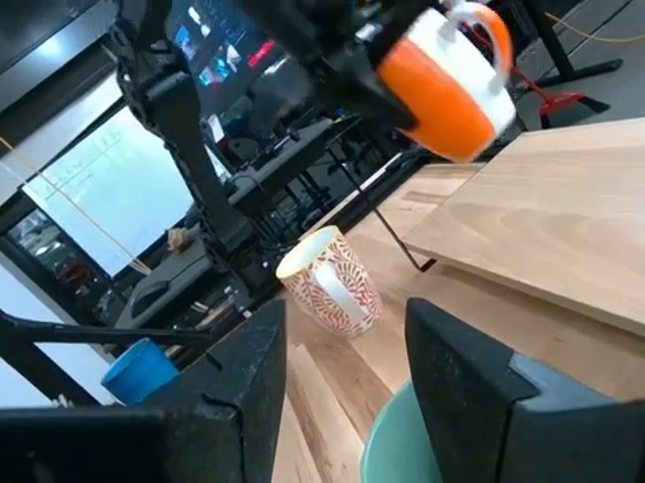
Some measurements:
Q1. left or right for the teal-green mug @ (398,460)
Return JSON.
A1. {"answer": "right"}

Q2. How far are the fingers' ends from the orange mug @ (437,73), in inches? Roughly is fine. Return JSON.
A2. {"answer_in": 11}

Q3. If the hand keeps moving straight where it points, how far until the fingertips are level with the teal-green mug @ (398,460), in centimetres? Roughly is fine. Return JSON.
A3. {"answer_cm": 5}

